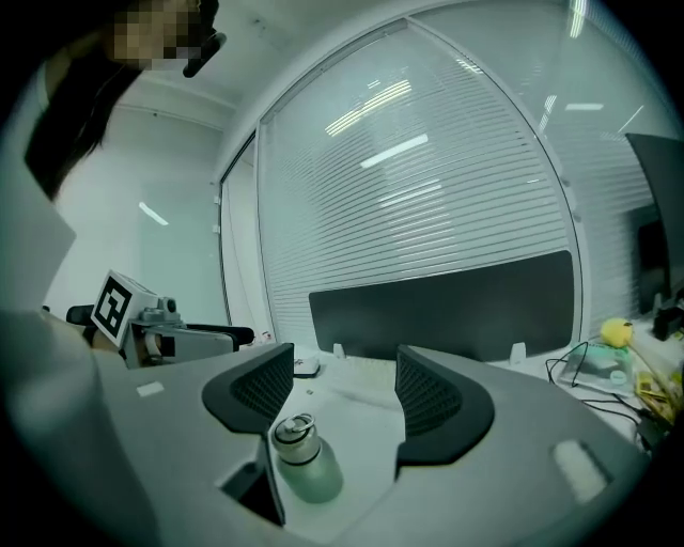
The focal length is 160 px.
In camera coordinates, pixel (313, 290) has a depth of 641 millimetres.
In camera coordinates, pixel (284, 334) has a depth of 778 millimetres.
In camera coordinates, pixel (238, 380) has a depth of 47 millimetres.
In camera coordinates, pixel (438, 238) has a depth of 383 millimetres.
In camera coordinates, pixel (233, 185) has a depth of 1523 millimetres.
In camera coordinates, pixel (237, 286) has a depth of 1544 millimetres.
